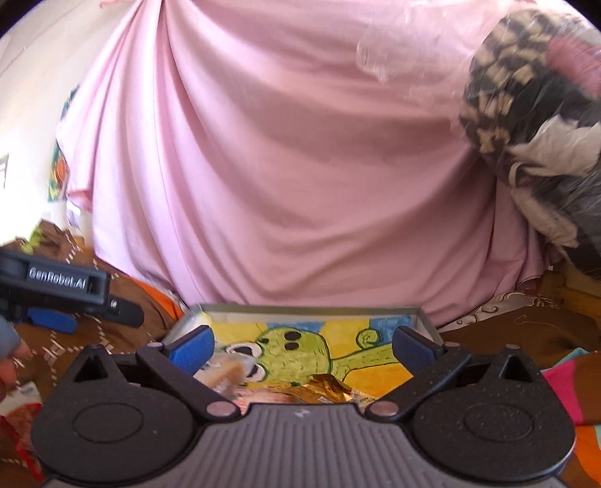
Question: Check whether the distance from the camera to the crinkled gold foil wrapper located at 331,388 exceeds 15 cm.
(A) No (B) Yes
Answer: (B) Yes

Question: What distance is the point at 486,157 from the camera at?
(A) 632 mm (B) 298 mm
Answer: (B) 298 mm

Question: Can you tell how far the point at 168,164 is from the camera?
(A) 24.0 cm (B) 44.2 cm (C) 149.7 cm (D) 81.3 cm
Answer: (B) 44.2 cm

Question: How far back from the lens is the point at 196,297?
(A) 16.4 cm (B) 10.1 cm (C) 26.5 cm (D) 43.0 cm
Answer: (D) 43.0 cm

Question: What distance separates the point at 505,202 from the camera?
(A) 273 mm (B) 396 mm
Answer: (B) 396 mm

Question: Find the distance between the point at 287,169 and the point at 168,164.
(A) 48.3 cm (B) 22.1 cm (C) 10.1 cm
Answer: (B) 22.1 cm

